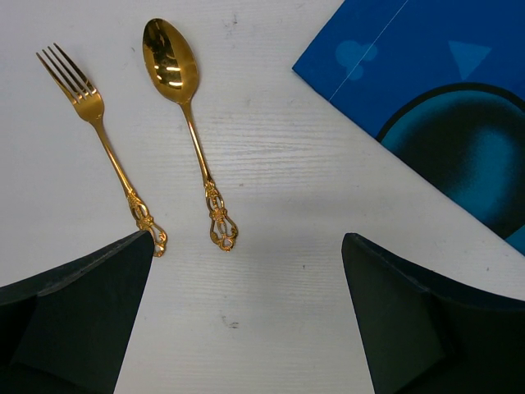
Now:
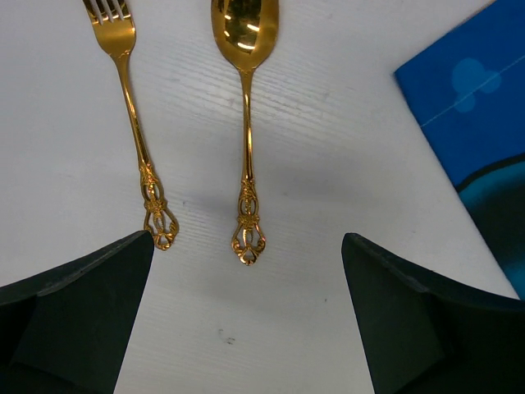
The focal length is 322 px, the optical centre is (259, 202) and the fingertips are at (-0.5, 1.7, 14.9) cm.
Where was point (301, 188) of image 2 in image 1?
[252, 177]
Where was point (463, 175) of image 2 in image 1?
[379, 127]
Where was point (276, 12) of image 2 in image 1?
[190, 54]
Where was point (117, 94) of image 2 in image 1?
[98, 147]
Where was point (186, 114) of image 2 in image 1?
[151, 147]
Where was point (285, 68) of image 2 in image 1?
[213, 91]
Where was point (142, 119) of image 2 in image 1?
[120, 159]
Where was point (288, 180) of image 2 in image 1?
[239, 173]
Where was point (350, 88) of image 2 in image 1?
[264, 90]
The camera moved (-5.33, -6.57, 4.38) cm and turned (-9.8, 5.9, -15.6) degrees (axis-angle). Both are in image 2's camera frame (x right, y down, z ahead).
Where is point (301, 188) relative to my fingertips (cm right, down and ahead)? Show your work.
Match in image 1: (252, 177)
Lens distortion: small
Corrected for the turn = (252, 177) rotated by (9.8, -5.9, 15.6) degrees = (233, 115)
Disparity in y = 115 - 188 = -73 px
Pixels from centre = 115 - 202 = -87 px
Depth = (focal length * move down - pixels from centre * move ahead) / disparity = (322 * (-6.57) - (-87) * 4.38) / (-73) = (-2115.54 - (-381.06)) / (-73) = -1734.48 / (-73) = 23.8 cm
Right of the camera = (x - centre x) * depth / focal length = (301 - 259) * 23.8 / 322 = 3.1 cm
Down from the camera = (y - centre y) * depth / focal length = (188 - 202) * 23.8 / 322 = -1.0 cm
From the fingertips = (right, down, depth) - fingertips = (3.1, -1.0, 23.8) - (-0.5, 1.7, 14.9) = (3.6, -2.7, 8.9) cm
Between the fingers? no
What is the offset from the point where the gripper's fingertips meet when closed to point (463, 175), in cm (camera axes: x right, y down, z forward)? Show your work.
Match in image 1: (379, 127)
Lens distortion: small
Corrected for the turn = (379, 127) rotated by (9.8, -5.9, 15.6) degrees = (371, 102)
Disparity in x = 371 - 463 = -92 px
Pixels from centre = 371 - 259 = 112 px
Depth = (focal length * move right - pixels from centre * move ahead) / disparity = (322 * (-5.33) - 112 * 4.38) / (-92) = (-1716.26 - 490.56) / (-92) = -2206.82 / (-92) = 24.0 cm
Right of the camera ~ 15.5 cm
Down from the camera ~ -2.0 cm
From the fingertips = (right, down, depth) - fingertips = (15.5, -2.0, 24.0) - (-0.5, 1.7, 14.9) = (16.0, -3.7, 9.1) cm
Between the fingers? no
